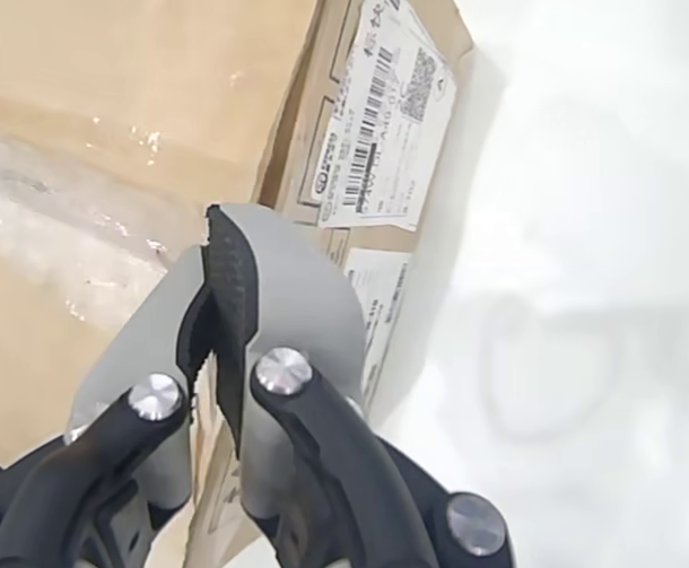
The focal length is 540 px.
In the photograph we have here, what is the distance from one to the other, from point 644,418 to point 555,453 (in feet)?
0.141

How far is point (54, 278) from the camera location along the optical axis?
192mm

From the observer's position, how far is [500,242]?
28.9 cm

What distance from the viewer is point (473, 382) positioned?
298 millimetres

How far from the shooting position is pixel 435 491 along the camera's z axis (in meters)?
0.082

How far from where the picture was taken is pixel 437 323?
0.303m

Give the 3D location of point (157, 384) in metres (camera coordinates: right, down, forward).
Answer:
(-0.030, 0.016, 0.083)

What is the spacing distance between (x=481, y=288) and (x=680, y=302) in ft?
0.279

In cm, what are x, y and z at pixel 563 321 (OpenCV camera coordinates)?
(10.2, 1.7, 28.0)

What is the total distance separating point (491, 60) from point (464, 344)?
148 millimetres

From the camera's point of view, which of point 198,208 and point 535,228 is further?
point 535,228

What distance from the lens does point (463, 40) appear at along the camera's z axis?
263 mm

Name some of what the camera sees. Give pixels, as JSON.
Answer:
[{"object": "clear tape", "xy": [7, 180]}]

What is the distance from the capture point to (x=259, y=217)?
112 mm

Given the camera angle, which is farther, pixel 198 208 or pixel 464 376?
pixel 464 376

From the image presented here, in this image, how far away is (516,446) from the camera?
291 mm

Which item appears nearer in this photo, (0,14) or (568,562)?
(0,14)

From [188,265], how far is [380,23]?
11.3cm
